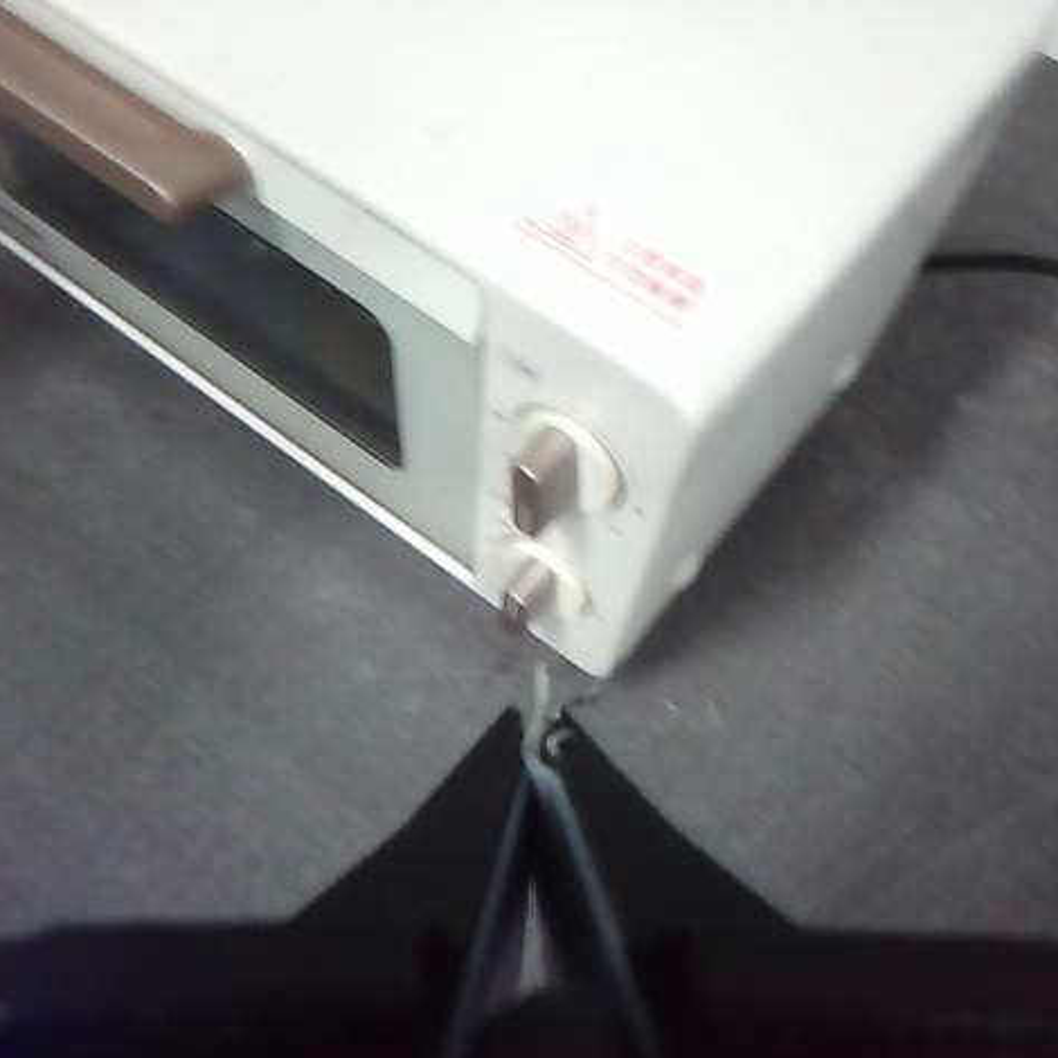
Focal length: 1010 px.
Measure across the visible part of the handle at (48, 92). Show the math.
Real span: about 2.5 cm
Endpoints: (25, 127), (73, 56)
Span in pixels = sqrt((73 - 25)^2 + (127 - 56)^2) = 86 px
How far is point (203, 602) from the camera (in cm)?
41.2
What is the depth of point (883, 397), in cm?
49.1
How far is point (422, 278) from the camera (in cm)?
25.9
